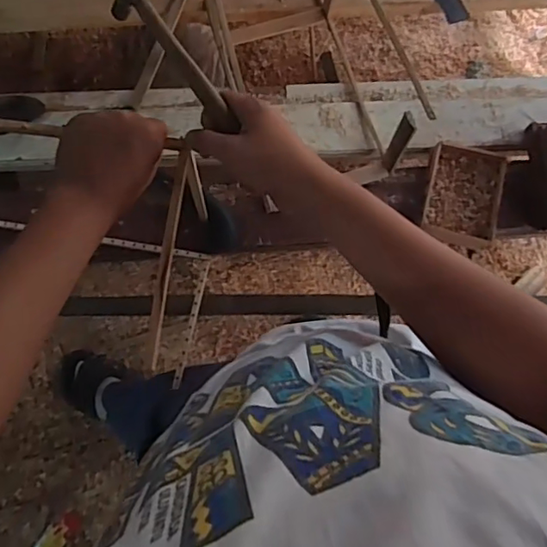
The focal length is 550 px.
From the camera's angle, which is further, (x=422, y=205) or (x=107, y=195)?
(x=422, y=205)

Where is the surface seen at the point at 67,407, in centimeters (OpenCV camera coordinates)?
(-54.6, 33.2, 153.5)

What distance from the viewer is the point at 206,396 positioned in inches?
16.08

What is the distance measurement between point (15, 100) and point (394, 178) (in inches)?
27.51

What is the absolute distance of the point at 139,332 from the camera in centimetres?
152.9

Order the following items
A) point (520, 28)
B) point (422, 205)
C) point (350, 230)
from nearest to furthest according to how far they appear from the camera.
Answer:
point (350, 230)
point (422, 205)
point (520, 28)

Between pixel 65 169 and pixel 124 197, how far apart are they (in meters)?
0.059

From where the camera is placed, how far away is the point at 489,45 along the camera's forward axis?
58.76 inches

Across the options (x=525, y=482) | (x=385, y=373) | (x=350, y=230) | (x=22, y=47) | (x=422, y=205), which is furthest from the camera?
(x=22, y=47)

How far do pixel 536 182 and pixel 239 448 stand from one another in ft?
2.679

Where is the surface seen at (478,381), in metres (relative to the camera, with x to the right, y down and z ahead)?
(0.147, 0.071, 0.438)

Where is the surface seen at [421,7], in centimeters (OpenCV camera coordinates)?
(28.9, -51.8, 99.8)

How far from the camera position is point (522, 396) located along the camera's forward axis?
1.384 feet

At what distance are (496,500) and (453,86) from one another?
0.888 m

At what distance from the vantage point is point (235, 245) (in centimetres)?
91.7

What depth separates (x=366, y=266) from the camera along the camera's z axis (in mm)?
466

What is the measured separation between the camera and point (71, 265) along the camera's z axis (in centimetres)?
44.6

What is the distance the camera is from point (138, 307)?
151.7 centimetres

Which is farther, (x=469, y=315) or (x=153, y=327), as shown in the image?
(x=153, y=327)

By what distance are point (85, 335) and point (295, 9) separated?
1.010 metres

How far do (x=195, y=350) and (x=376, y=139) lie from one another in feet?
2.555

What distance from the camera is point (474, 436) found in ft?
0.873

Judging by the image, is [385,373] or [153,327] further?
[153,327]
